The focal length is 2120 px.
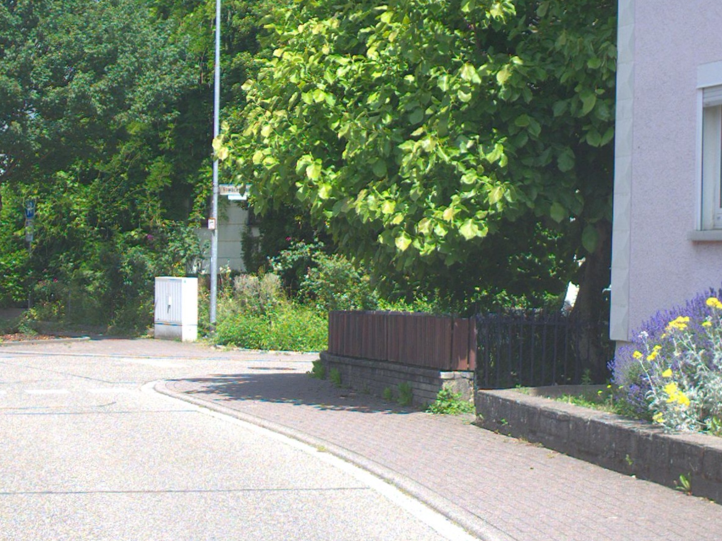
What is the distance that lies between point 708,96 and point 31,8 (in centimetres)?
2118

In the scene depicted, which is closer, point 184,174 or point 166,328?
point 166,328

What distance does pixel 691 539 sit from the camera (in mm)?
11671

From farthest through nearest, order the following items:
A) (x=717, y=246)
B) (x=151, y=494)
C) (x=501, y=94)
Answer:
1. (x=501, y=94)
2. (x=717, y=246)
3. (x=151, y=494)

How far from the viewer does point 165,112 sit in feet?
122

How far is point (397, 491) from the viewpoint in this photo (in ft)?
47.9

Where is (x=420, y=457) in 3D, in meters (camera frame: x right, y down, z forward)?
(0.47, 1.47, 16.74)

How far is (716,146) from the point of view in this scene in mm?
17613

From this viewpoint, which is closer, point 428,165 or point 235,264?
point 428,165

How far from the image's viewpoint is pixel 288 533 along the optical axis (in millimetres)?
12327

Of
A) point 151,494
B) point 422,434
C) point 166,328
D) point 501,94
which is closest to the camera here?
point 151,494

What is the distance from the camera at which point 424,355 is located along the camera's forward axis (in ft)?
72.9

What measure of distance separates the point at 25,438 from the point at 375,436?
10.3 ft

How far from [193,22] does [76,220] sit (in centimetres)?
521

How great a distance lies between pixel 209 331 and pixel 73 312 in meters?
7.49

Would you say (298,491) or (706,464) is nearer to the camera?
(706,464)

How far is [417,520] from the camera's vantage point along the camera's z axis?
13.0 meters

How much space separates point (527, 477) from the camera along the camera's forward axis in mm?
15050

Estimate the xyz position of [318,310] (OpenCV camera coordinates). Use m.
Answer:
(-0.75, 0.71, 37.24)

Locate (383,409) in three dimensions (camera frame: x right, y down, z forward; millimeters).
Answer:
(234, 1421, 21760)

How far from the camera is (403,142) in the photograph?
2052 cm

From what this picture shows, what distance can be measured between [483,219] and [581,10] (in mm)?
2206

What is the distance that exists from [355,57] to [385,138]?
1657 mm
